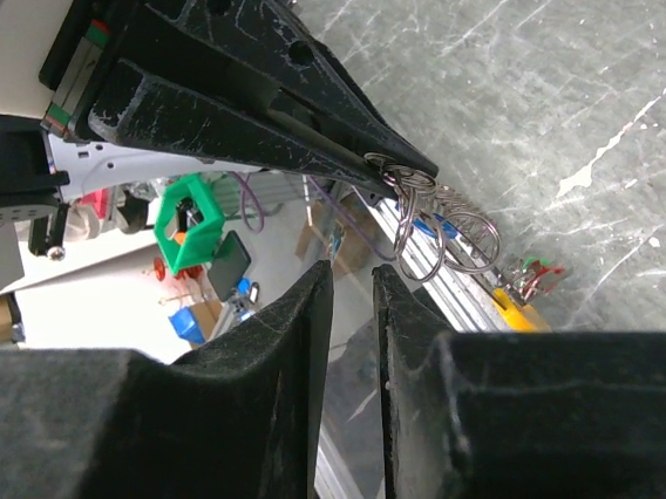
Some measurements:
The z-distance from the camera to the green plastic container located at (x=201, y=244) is 90 centimetres.
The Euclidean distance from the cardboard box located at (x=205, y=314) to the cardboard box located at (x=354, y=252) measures 224 centimetres.
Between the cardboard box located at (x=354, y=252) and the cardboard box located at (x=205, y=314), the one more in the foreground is the cardboard box located at (x=354, y=252).
